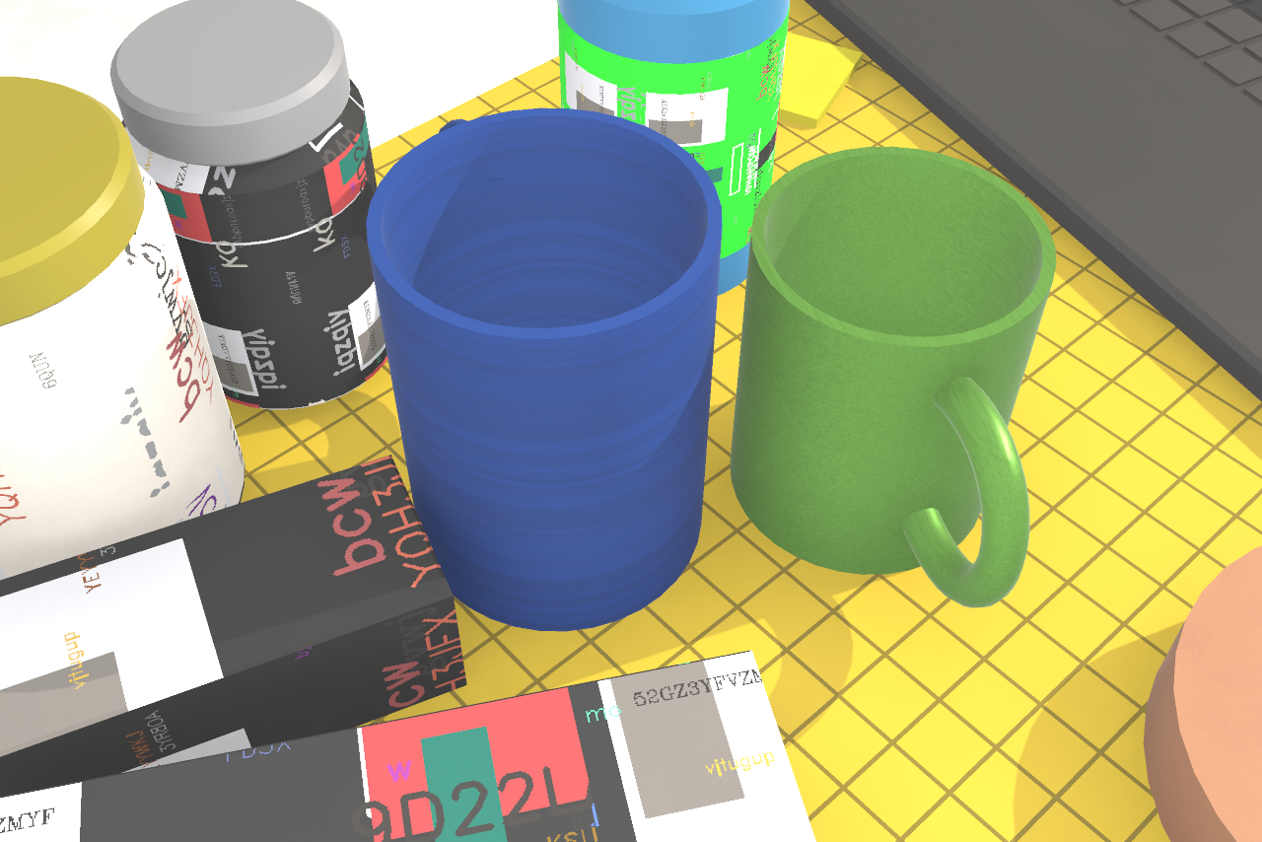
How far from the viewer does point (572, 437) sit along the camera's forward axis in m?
0.294

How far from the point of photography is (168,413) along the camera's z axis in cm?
32.0

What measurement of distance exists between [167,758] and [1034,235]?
22.8 centimetres

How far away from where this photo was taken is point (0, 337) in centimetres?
28.0

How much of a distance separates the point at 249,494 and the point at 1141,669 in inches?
9.15

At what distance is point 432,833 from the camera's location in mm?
265

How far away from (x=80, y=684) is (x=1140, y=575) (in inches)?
10.04

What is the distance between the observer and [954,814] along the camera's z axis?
0.316 metres

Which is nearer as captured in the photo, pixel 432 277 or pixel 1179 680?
pixel 1179 680

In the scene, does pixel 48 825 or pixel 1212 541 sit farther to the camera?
pixel 1212 541

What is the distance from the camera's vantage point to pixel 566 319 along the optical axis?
1.206 feet

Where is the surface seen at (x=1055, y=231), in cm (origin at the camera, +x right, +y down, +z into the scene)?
(13.6, -6.1, 45.0)

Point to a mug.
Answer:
(557,416)

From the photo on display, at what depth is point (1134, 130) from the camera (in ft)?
1.528

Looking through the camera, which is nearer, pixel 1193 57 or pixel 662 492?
pixel 662 492

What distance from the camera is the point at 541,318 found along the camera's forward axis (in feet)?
1.203

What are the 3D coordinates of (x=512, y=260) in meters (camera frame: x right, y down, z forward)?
(-0.030, -0.040, 0.350)

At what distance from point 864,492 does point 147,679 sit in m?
0.167
